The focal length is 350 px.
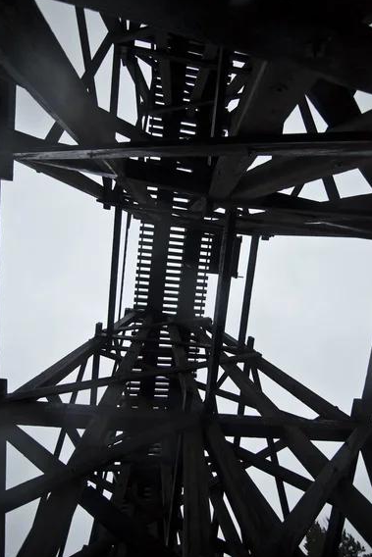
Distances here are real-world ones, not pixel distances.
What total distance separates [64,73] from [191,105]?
4534 millimetres

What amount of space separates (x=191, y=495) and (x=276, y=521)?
0.73 meters

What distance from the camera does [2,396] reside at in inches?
142

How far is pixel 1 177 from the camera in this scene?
3.12 m

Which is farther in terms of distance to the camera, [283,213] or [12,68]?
[283,213]

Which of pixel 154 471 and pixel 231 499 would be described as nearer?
pixel 231 499

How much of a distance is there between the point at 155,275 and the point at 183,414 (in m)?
5.53

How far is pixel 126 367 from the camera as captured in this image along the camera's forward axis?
16.5ft

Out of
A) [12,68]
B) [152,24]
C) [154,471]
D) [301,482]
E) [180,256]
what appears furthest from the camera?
[180,256]

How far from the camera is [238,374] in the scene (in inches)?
199

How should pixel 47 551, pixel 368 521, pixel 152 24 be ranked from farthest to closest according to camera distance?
pixel 368 521 > pixel 47 551 > pixel 152 24

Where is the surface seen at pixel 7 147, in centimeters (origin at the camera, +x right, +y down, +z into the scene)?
(-141, -103, 280)

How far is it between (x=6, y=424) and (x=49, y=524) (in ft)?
4.16

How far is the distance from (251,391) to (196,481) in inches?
73.8

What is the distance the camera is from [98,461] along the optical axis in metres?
2.81

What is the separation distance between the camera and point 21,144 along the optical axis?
284 centimetres

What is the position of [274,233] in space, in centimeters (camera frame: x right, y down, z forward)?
(150, -76, 605)

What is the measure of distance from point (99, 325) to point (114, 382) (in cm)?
190

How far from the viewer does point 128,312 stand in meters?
8.97

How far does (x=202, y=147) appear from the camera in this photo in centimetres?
212

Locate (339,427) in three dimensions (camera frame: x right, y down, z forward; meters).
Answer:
(1.61, 1.56, 3.71)

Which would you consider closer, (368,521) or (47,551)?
(47,551)

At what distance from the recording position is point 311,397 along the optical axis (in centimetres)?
450
